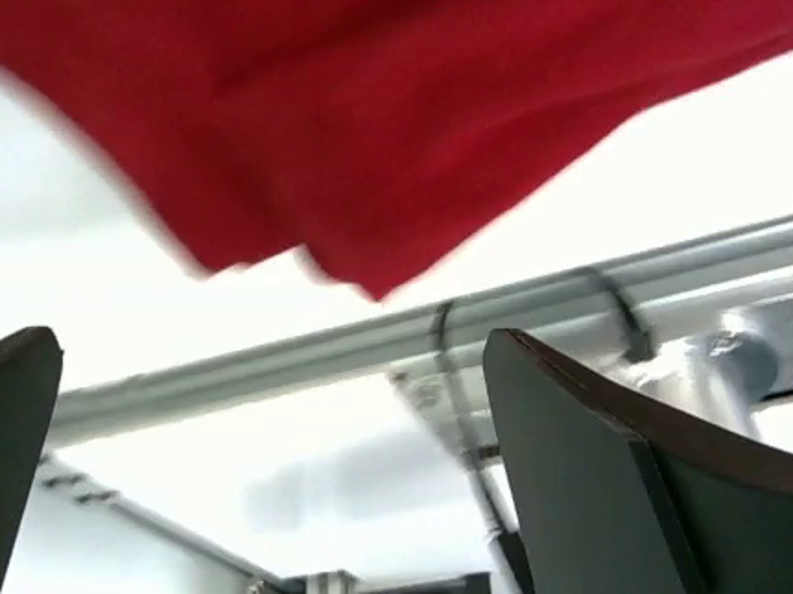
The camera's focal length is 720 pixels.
Query: Depth of the red cloth located at (340, 32) from the viewer?
a: 18.7 centimeters
b: 3.9 centimeters
c: 1.8 centimeters
d: 8.6 centimeters
Result: a
Query: Which way is the red cloth located at (340, 32), left or right of the gripper jaws?
a: right
b: left
Result: a
